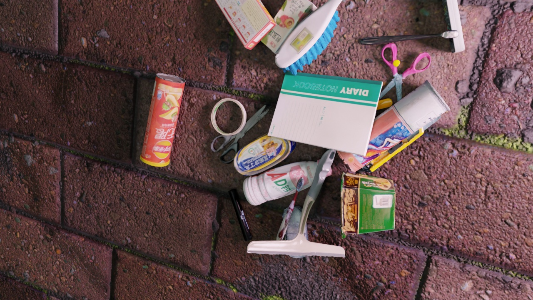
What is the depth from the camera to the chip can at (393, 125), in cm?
75.0
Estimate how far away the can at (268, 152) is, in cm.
86.1
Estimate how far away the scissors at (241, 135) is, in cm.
89.3
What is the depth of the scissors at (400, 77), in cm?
75.1
